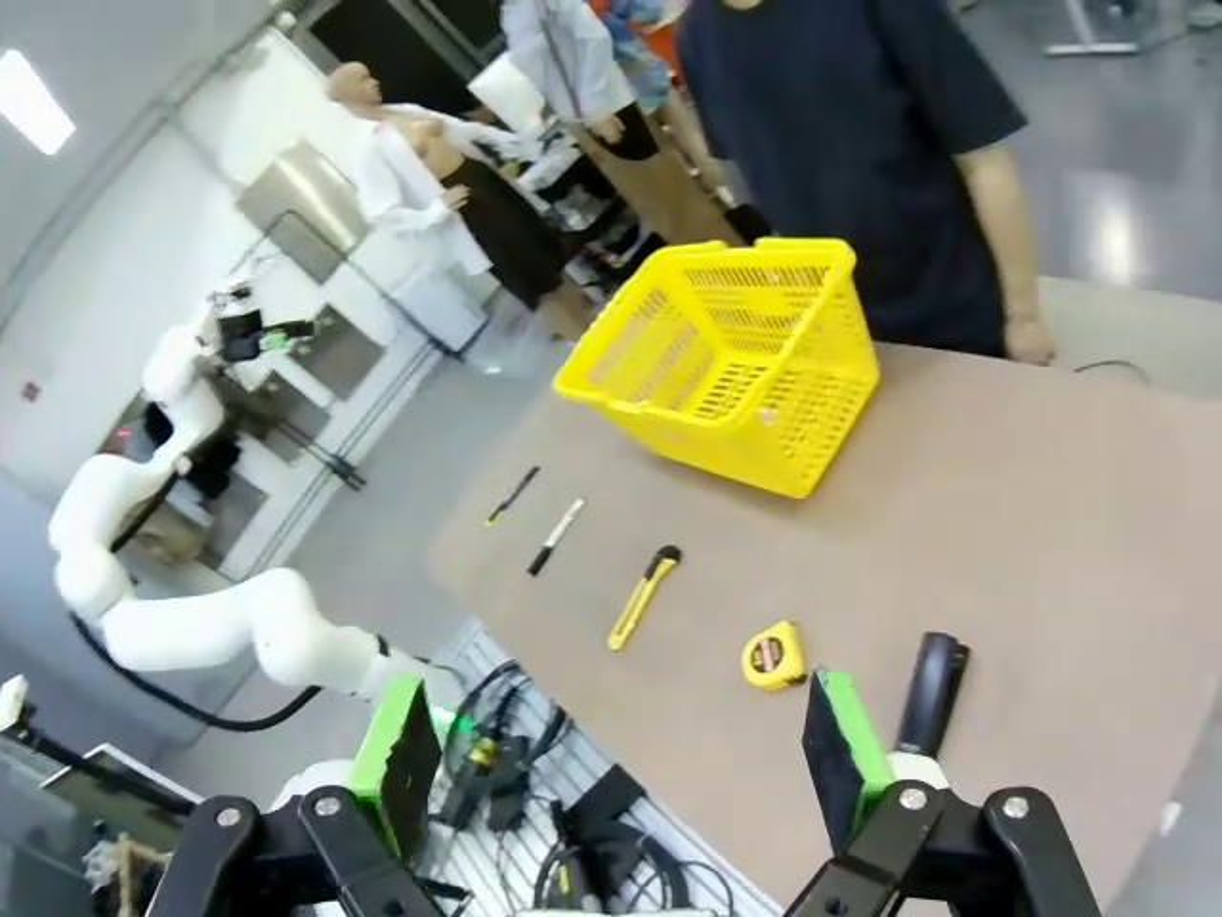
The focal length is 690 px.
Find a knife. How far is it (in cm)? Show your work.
Location: (644, 598)
Endpoints: (609, 646), (674, 547)
Size in pixels = sqrt((674 - 609)**2 + (646 - 547)**2) = 118 px
Physical size ~ 14.4 cm
Depth = focal length * physical size / size in pixels = 690 * 14.4 / 118 = 84.2 cm
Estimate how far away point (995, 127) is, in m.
0.656
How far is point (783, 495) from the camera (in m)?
0.793
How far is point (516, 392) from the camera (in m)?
3.587
